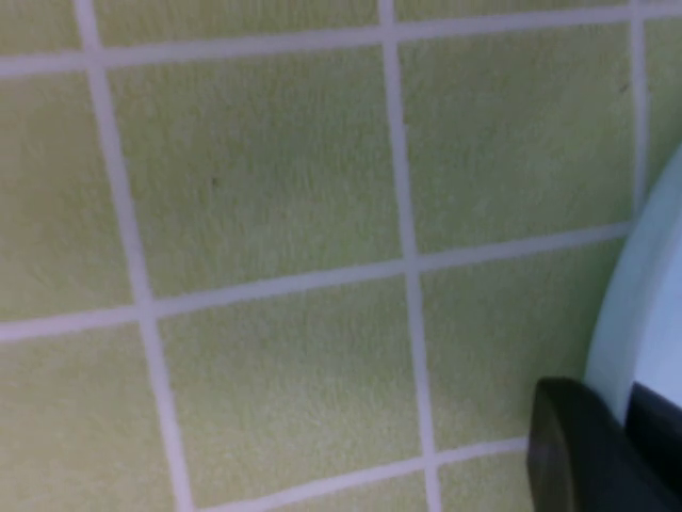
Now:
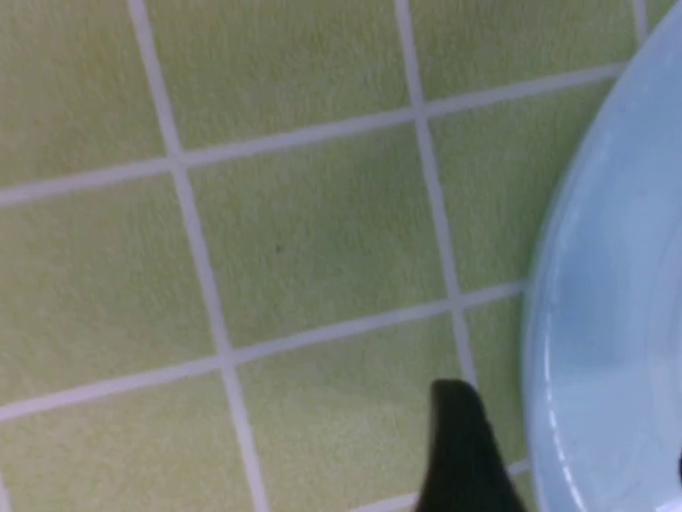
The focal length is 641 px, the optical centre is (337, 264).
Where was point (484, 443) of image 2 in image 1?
on the gripper
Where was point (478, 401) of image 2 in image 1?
on the gripper
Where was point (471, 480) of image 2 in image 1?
on the gripper
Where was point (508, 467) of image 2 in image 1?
on the gripper
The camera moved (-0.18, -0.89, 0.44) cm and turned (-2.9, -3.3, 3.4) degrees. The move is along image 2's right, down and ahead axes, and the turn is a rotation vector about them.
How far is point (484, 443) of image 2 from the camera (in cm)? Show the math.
Same point in image 1: it moves with the camera, so can't triangulate
Estimated depth ≈ 9.0 cm
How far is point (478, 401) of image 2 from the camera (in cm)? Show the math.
Same point in image 1: it moves with the camera, so can't triangulate
Estimated depth ≈ 10.6 cm
